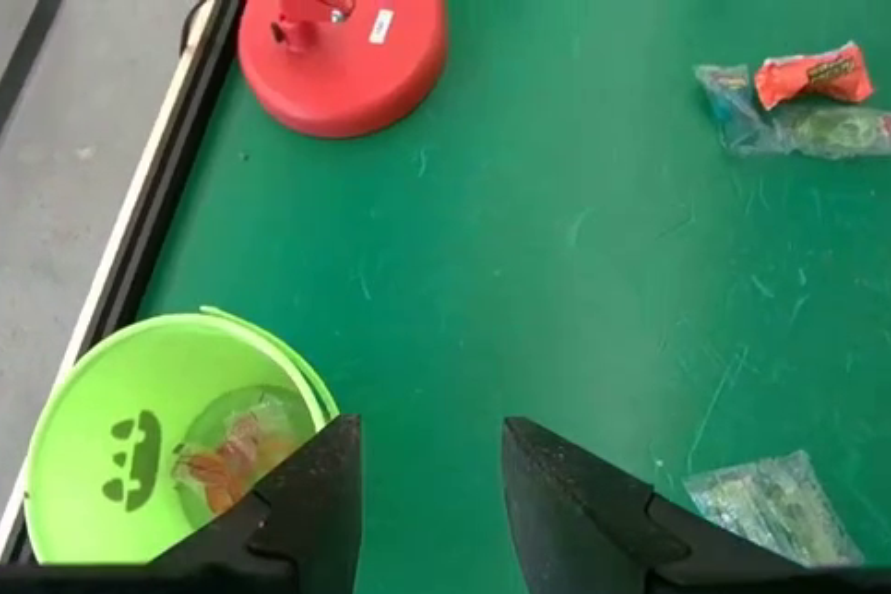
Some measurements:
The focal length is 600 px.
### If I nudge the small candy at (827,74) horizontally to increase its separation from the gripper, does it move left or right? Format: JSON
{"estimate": "right"}

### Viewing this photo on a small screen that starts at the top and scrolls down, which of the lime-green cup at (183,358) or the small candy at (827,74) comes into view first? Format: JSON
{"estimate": "the small candy"}

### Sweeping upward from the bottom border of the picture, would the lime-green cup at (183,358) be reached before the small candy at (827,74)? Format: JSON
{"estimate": "yes"}

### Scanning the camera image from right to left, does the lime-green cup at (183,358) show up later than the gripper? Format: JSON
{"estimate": "yes"}

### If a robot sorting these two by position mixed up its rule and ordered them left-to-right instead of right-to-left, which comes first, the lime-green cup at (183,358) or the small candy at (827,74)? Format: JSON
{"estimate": "the lime-green cup"}

